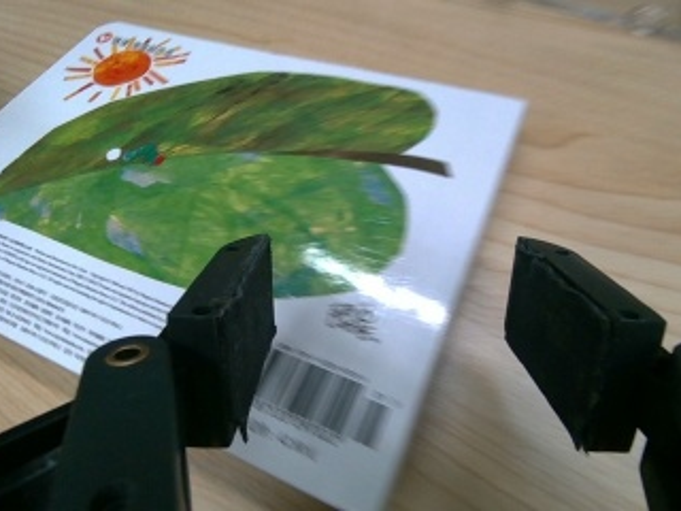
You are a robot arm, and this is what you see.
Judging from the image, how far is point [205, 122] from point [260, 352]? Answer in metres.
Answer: About 0.10 metres apart.
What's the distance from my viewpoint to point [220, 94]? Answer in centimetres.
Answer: Around 17 centimetres.
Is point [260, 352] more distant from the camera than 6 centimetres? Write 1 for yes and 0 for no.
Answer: 1
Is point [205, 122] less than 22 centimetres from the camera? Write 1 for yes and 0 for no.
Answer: 1
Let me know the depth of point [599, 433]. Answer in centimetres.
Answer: It's about 7 centimetres away.
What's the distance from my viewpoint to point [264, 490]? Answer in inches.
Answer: Its depth is about 4 inches.
